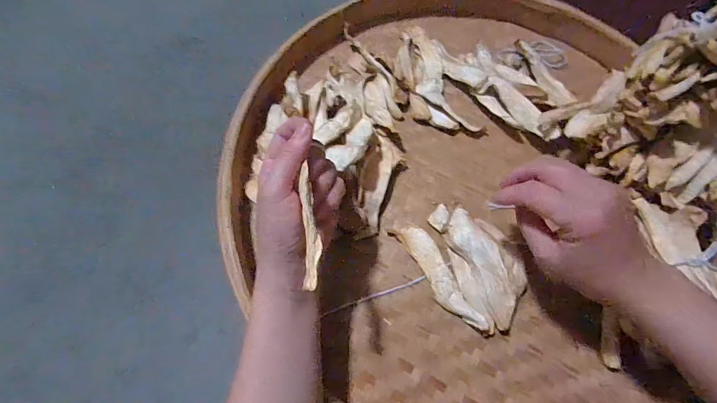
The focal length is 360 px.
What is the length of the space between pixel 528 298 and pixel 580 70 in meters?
0.324

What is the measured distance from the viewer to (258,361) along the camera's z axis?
278 millimetres

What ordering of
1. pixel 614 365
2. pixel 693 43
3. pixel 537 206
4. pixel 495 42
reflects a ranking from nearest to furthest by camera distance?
pixel 537 206, pixel 693 43, pixel 614 365, pixel 495 42

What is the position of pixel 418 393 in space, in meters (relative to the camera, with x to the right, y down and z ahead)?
(0.058, 0.184, 0.340)

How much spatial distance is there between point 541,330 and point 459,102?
290 millimetres

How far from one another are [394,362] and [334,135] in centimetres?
23.9

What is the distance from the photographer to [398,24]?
536 mm

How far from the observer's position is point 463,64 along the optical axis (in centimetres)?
46.8

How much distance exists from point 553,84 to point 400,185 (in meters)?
0.236

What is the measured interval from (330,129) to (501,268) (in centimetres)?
22.8

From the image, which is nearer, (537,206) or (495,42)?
(537,206)

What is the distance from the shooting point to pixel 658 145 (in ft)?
1.197

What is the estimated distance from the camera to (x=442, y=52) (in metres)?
0.482

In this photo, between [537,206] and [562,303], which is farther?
[562,303]

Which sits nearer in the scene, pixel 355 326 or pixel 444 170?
pixel 355 326

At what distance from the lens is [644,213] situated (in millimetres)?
334

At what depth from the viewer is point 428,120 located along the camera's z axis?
444mm

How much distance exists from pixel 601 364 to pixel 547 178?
0.707 ft

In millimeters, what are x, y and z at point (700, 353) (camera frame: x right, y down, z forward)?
(242, 108, 252)

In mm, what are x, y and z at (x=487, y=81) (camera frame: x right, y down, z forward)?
(159, -148, 437)

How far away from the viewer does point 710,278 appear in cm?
31.4

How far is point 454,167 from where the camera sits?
1.375 feet

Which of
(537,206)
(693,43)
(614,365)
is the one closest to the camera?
(537,206)
